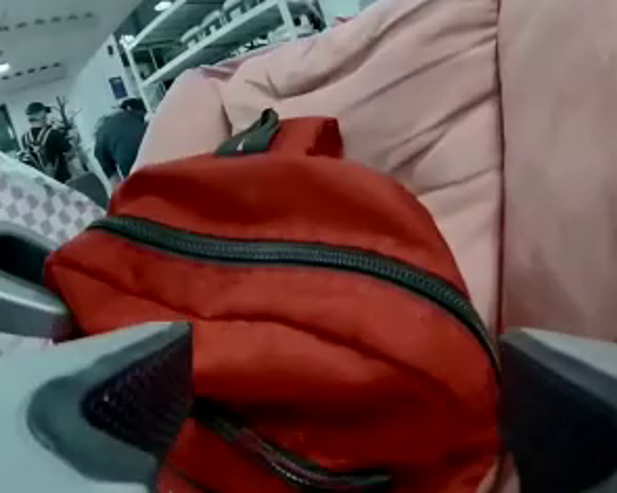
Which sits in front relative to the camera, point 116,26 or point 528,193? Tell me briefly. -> Closer: point 528,193
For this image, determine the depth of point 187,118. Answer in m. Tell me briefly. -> That's 0.447 meters.
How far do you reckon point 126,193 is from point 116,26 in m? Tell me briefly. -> Around 5.534 meters.
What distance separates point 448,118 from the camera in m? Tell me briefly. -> 0.236 meters or so.
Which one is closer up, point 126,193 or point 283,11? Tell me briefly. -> The closer one is point 126,193.
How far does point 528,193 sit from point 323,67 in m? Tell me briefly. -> Around 0.231 meters.
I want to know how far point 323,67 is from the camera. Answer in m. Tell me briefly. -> Approximately 0.291 meters.
